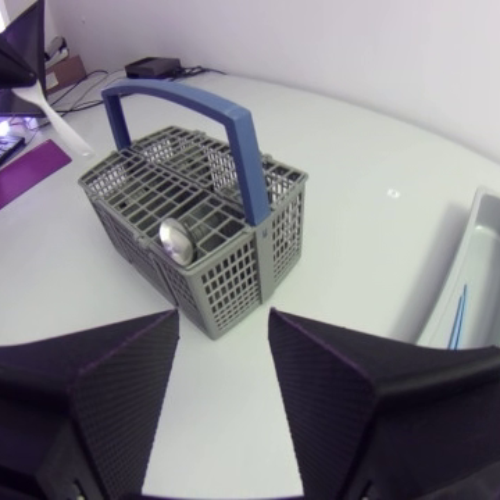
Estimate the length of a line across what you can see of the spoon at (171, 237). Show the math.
Physical size ≈ 3.6 cm
Edge pixels: (159, 225), (194, 260)
Size in the image = √((194 - 159)² + (260 - 225)²) = 49 px
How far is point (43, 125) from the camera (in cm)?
91.2
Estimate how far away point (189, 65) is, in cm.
104.6
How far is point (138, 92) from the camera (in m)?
0.249
